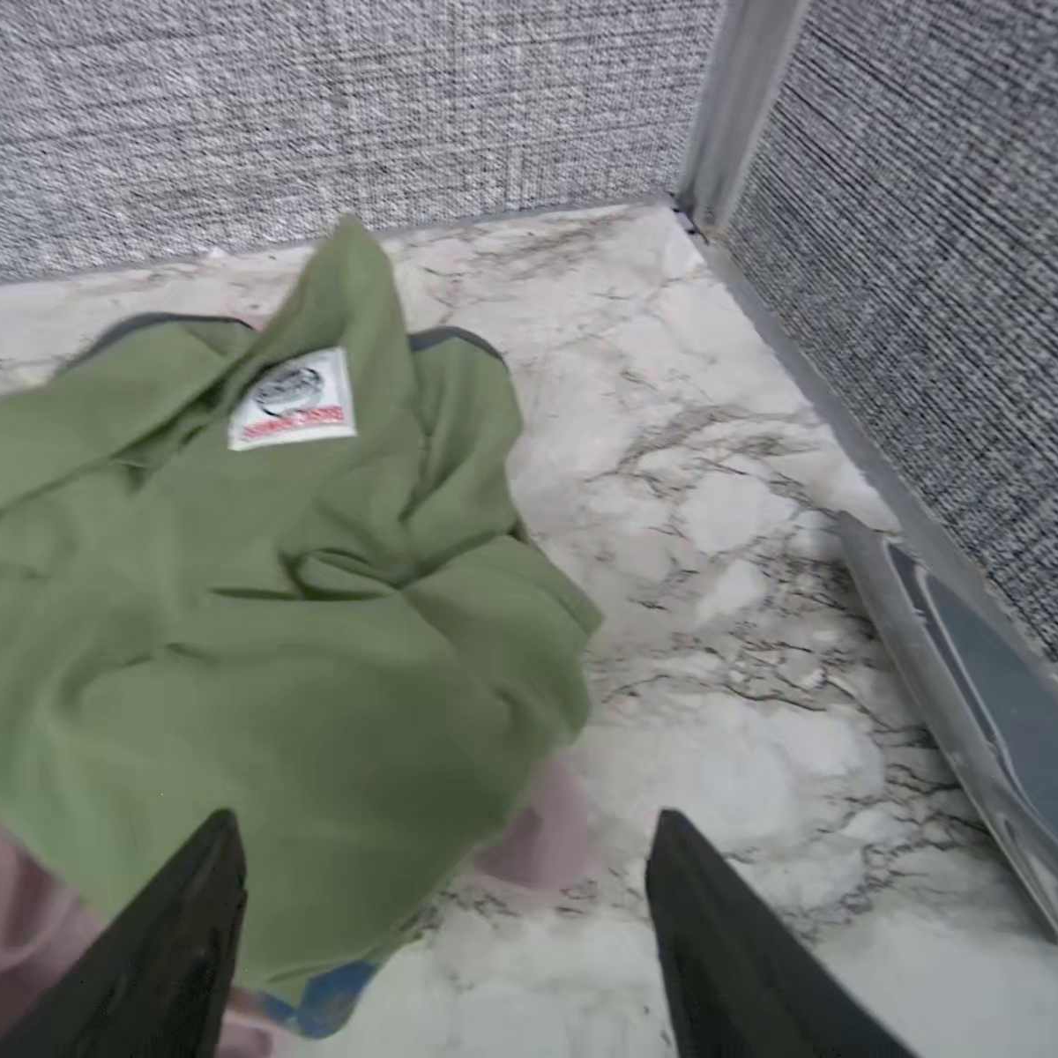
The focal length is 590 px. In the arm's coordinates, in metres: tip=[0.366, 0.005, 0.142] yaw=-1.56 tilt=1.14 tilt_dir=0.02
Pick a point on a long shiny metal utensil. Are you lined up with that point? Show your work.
Long shiny metal utensil: pixel (984, 659)
Spot straight below the gripper: (453, 930)
Gap right in the picture ≈ 0.200 m
Gap up in the picture ≈ 0.075 m
Picture right, in the arm's axes = (cos(yaw), sin(yaw)) = (cos(-1.56), sin(-1.56)) = (0.011, -1.000)
Picture up, in the arm's axes = (-sin(yaw), cos(yaw)) = (1.000, 0.011)
Move = gap right · picture right + gap up · picture up = 0.200 · (0.011, -1.000) + 0.075 · (1.000, 0.011) = (0.077, -0.199) m
Target = tip + move = (0.366, 0.005) + (0.077, -0.199) = (0.443, -0.194) m
Length of the move = √(0.077² + (-0.199)²) = 0.213 m
Lined up (within 0.02 m)? 0.213 ≥ 0.02, so no
